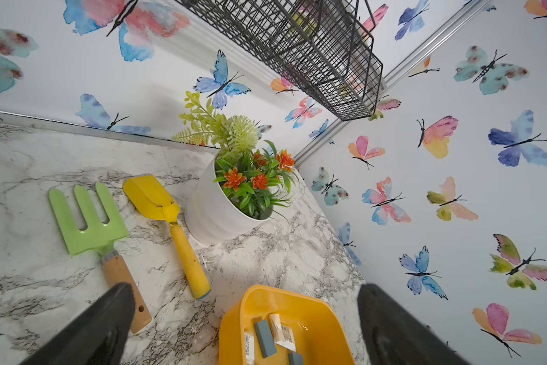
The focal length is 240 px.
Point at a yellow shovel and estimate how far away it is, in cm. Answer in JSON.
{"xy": [146, 192], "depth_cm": 36.4}
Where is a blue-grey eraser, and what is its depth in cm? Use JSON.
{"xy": [263, 332], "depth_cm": 37.2}
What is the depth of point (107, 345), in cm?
8.2
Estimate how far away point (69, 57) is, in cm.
32.3
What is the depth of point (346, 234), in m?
0.88
